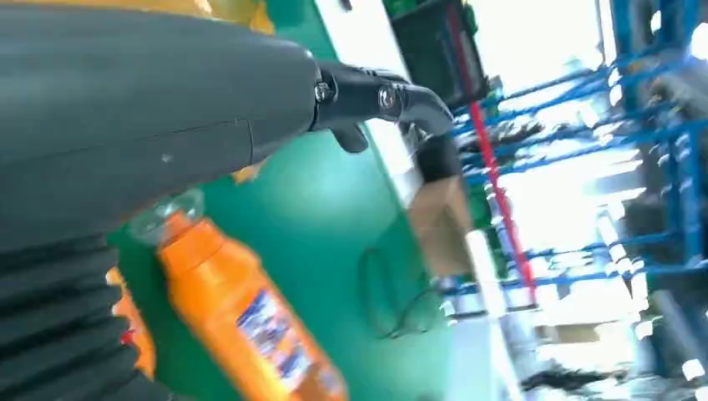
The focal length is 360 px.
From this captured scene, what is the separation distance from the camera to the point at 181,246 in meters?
0.32

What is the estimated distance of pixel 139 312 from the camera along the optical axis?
306 mm

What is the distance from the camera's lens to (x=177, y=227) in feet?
1.06

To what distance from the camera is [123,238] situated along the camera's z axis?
309mm
